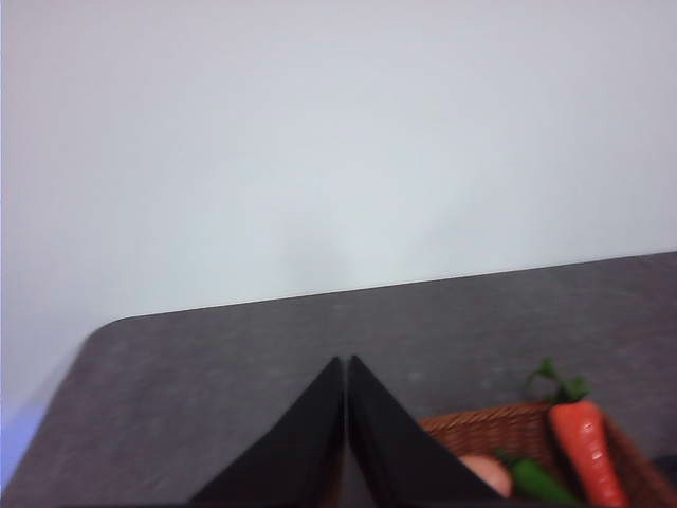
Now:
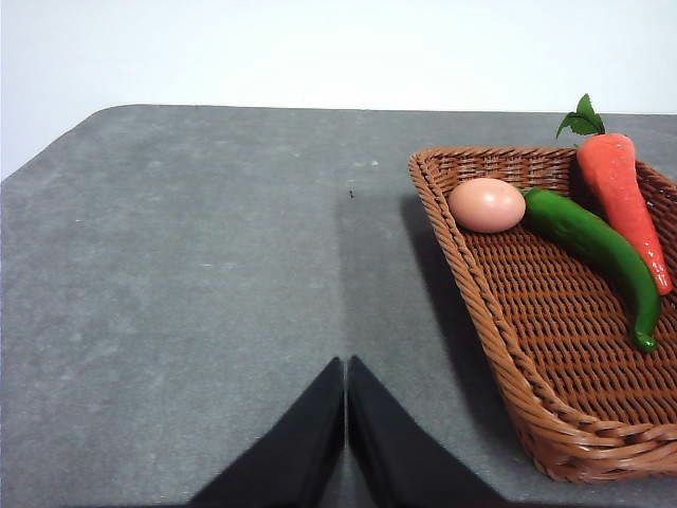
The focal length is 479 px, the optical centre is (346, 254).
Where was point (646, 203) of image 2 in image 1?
[617, 471]
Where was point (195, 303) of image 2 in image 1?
out of view
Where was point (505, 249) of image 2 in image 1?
out of view
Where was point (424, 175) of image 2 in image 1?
hidden
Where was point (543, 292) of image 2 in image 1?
out of view
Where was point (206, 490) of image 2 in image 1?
on the gripper
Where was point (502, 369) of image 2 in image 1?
out of view
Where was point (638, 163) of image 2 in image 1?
[604, 422]
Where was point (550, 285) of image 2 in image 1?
out of view
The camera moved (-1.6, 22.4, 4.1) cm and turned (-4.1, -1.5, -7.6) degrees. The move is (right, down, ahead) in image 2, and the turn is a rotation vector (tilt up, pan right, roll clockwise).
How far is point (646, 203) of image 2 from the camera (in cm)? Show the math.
Match in image 1: (617, 471)
Lens distortion: small
With the camera's turn undone = (617, 471) rotated by (4.1, 1.5, 7.6) degrees = (596, 467)
Shift in y = 467 − 203 = 264 px
Pixels from centre = 467 − 254 = 213 px
Depth = (focal length × move down − pixels from centre × move ahead) / shift = (479 × 22.4 − 213 × 4.1) / 264 = (10729.6 − 873.3) / 264 = 9856.3 / 264 = 37.3 cm
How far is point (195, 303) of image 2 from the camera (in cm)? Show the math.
Match in image 1: out of view, so can't triangulate
Depth ≈ 33.2 cm
